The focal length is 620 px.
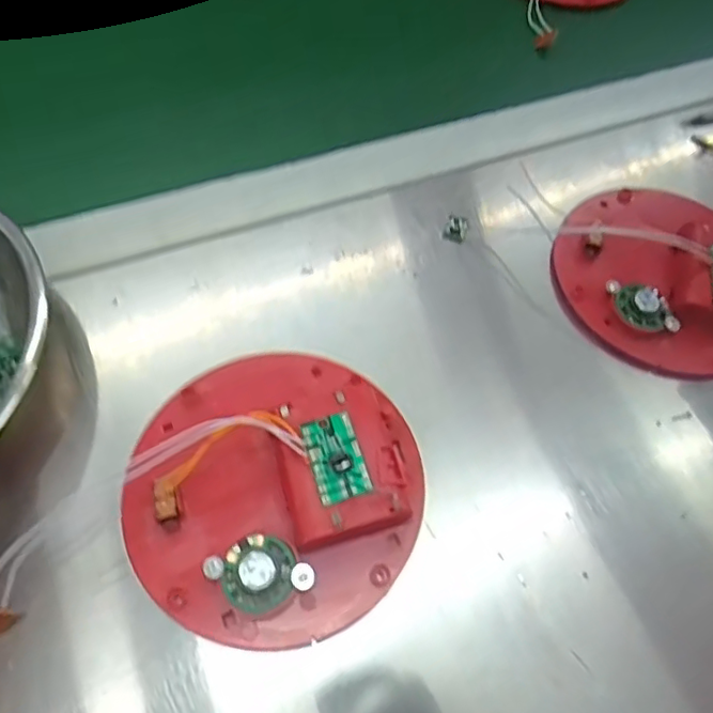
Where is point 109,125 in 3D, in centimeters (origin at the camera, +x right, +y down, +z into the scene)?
(-24.1, -22.6, 60.9)

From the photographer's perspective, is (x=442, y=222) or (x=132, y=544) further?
(x=442, y=222)

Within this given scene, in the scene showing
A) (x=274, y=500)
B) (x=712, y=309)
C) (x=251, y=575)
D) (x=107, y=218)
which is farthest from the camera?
(x=107, y=218)

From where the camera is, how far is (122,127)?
0.613 metres

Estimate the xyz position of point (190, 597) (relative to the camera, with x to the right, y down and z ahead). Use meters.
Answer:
(-0.063, 0.092, 0.247)

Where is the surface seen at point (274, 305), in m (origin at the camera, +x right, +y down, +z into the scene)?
(-0.042, -0.026, 0.320)

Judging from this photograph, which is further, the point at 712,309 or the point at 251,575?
the point at 712,309

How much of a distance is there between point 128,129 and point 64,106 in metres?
0.059

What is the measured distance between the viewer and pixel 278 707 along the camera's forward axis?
1.577 feet

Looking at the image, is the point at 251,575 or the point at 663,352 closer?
the point at 251,575

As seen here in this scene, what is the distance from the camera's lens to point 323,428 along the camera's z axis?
26.2 cm

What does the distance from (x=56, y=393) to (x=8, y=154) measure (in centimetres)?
37.9

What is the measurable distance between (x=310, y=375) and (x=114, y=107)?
0.454 metres

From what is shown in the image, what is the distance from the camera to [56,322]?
13.24 inches

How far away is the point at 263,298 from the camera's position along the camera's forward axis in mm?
322

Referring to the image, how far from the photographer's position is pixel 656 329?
1.013 feet

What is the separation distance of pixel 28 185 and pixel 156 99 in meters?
0.149

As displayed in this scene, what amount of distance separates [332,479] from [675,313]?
19.8 centimetres

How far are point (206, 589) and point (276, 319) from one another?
5.09 inches

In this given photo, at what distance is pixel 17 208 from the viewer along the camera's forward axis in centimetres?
61.0

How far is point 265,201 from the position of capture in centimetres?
35.9

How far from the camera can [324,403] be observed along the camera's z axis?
0.885 feet

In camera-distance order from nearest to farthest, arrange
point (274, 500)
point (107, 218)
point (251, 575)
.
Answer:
point (251, 575)
point (274, 500)
point (107, 218)
